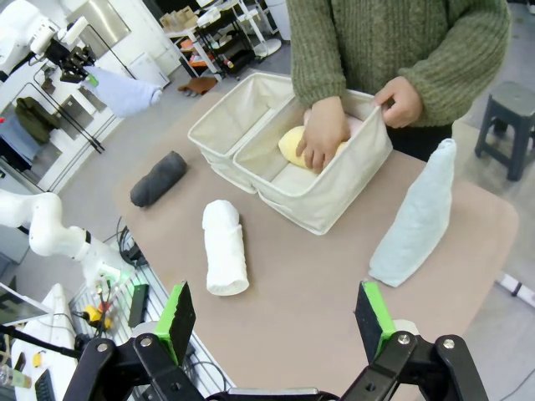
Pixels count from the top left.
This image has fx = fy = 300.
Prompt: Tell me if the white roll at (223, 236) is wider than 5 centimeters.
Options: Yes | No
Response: Yes

